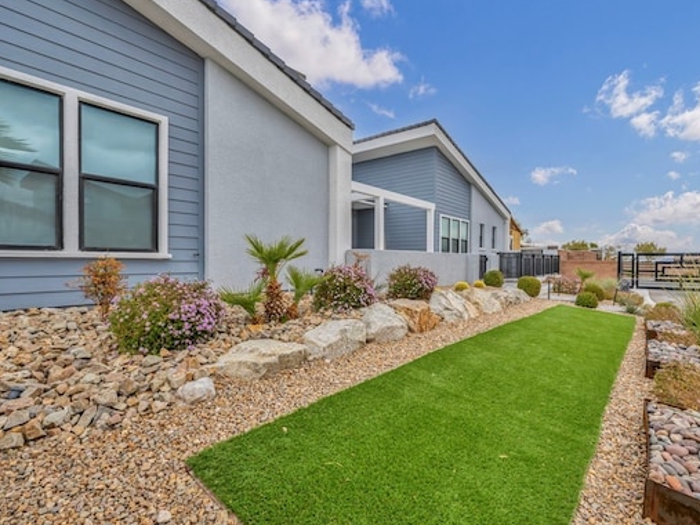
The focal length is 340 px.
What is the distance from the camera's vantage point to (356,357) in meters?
4.36

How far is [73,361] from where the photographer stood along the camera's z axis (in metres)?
3.32

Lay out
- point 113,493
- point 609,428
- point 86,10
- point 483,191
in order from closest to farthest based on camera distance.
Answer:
point 113,493
point 609,428
point 86,10
point 483,191

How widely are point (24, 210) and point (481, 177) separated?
49.7 feet

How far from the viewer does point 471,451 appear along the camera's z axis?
245cm

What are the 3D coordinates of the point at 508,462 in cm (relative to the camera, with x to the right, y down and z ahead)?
(112, 140, 235)

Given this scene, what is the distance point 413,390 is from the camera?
3458 mm

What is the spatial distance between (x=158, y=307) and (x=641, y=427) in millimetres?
4707

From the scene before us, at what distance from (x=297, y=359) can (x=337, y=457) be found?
161 cm

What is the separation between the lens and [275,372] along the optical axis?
365cm

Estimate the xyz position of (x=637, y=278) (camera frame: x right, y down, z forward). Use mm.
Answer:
(11788, 659, 13535)

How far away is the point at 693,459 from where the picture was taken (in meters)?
2.06

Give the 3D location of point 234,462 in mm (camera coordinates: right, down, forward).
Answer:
(-760, 1323, 2301)

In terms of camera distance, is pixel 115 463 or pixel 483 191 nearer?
pixel 115 463

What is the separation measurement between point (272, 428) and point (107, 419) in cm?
125

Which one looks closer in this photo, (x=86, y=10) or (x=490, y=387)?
(x=490, y=387)

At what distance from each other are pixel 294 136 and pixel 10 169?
451cm

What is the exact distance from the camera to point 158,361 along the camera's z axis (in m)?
3.42

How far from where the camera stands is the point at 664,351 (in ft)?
13.9

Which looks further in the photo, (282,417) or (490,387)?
(490,387)

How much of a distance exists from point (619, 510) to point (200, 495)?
2.45 meters

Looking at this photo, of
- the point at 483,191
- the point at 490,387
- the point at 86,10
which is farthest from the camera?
the point at 483,191

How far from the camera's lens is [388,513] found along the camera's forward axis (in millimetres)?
1874
